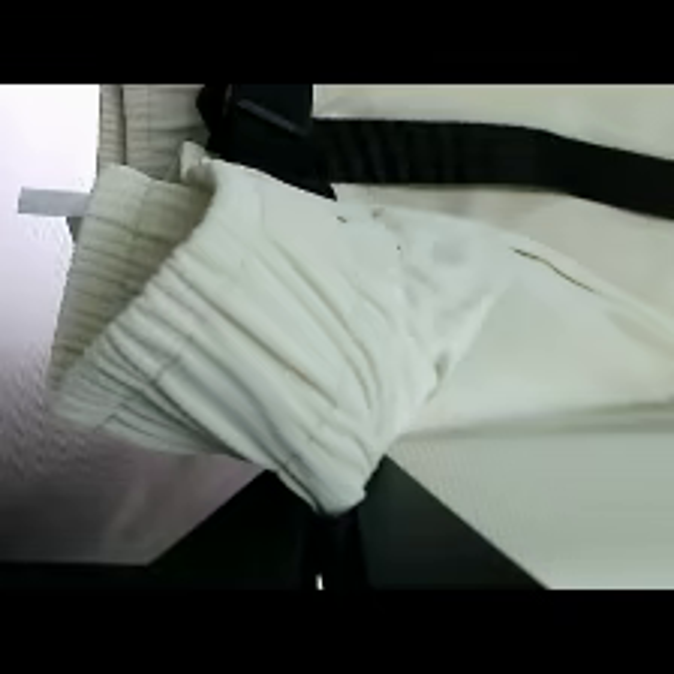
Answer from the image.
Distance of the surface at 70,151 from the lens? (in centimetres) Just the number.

29.2

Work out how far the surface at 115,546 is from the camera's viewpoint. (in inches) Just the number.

13.9

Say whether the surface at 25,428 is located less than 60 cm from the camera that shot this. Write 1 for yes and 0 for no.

1

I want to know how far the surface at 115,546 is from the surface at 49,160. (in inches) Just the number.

7.2

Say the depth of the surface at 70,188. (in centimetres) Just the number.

29.8

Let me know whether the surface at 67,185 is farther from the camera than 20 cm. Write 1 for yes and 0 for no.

1

